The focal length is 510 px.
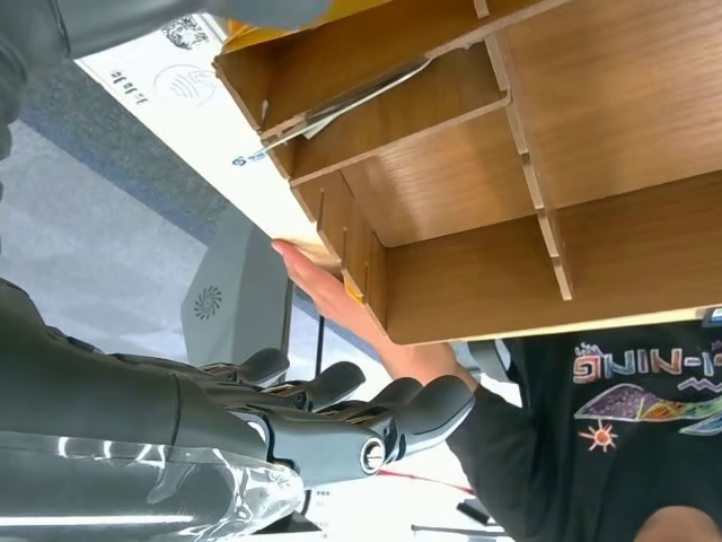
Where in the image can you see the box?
(569, 192)

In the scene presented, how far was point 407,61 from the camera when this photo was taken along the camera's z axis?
17.5 cm

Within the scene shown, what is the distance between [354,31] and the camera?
200 mm

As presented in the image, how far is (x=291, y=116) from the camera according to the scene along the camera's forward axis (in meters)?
0.20

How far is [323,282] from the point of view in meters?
0.46

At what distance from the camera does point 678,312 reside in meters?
0.22

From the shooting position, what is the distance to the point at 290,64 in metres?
0.21

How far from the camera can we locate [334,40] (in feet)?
0.67
